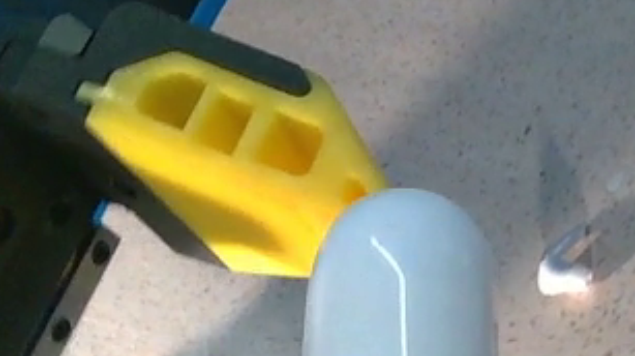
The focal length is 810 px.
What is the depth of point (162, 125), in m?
0.136
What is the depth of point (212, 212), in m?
0.144
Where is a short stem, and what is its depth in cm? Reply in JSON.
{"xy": [567, 270], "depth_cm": 34.3}
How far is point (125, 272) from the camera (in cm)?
62.7
